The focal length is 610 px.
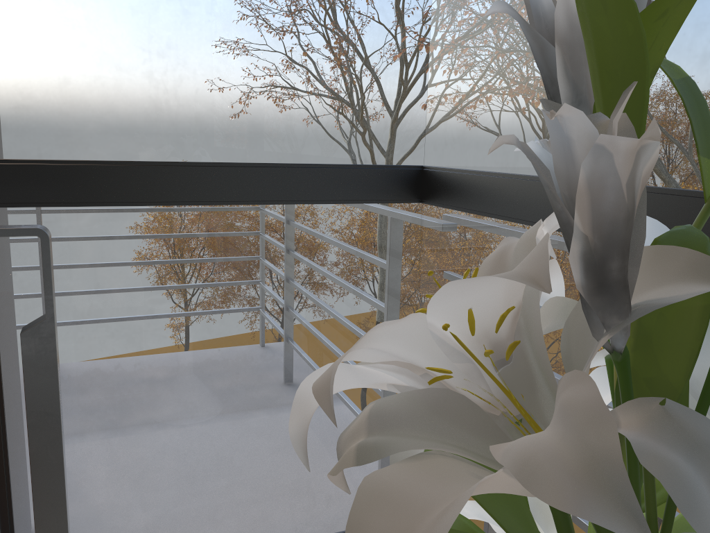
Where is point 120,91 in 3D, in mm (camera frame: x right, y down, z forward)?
(-1325, -952, 3481)

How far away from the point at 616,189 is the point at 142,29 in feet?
12.3

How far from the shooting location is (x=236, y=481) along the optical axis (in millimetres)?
5895

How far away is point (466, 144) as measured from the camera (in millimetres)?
3849

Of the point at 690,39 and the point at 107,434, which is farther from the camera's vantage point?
the point at 107,434

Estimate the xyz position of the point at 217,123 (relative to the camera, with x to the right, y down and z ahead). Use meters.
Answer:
(-0.85, -0.84, 3.81)

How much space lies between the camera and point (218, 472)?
5820 mm

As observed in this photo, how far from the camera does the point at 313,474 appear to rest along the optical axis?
6171 millimetres

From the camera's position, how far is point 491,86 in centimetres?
1417

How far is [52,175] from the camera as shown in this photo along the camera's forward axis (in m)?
1.22

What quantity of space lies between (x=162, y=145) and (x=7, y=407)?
9.17 ft

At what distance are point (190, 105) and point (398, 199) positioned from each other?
2.61 metres

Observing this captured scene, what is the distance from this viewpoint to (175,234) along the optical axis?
7.02m

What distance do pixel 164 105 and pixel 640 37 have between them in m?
3.64

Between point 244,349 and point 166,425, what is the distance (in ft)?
5.00

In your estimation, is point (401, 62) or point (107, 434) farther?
point (401, 62)

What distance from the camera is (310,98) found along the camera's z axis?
161 inches

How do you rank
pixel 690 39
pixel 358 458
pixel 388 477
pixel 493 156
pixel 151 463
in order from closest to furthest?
pixel 388 477, pixel 358 458, pixel 690 39, pixel 493 156, pixel 151 463

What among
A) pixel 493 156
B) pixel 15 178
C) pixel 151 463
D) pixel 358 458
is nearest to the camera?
pixel 358 458

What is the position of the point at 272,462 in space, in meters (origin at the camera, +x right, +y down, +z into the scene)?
(-0.84, 2.05, 6.23)

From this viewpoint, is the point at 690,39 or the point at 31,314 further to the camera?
the point at 31,314

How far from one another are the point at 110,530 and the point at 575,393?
576 centimetres

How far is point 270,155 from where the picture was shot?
3.94 meters
